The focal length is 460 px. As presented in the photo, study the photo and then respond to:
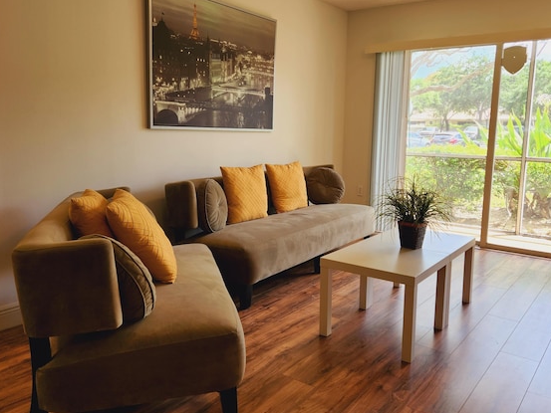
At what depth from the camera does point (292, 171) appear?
4085mm

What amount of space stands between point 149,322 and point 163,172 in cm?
188

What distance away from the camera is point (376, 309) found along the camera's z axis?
2.96m

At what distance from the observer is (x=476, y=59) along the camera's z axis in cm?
450

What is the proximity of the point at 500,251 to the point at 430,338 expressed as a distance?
228 centimetres

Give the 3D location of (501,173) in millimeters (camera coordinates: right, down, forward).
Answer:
(2277, -331, 4552)

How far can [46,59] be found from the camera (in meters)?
2.66

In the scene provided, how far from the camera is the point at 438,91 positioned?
15.7ft

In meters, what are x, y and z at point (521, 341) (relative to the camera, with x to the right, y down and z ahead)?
(1.35, 0.74, 2.50)

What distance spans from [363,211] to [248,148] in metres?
1.17

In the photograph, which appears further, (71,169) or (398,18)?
(398,18)

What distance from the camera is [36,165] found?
2.70 meters

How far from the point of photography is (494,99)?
4.32 meters

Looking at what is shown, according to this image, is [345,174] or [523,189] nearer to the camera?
[523,189]

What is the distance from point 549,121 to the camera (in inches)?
168

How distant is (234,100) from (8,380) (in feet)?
8.39

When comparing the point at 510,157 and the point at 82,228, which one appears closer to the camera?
the point at 82,228

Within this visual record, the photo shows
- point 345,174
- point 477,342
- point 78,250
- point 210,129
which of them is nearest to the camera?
point 78,250

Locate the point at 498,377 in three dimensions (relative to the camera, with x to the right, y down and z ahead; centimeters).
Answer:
(105, 80, 214)

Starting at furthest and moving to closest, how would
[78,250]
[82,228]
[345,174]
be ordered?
[345,174]
[82,228]
[78,250]

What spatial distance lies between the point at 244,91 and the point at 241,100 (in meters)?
0.08

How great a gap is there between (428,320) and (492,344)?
0.40 meters

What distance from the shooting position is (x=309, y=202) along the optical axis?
14.7ft
